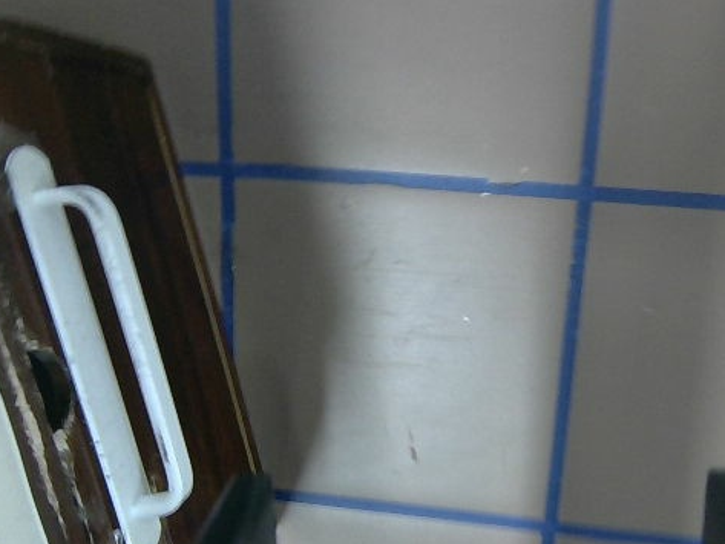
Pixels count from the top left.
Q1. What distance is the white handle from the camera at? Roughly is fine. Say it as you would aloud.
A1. thirty-three centimetres

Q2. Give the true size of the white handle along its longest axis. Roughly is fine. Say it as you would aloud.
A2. seventeen centimetres

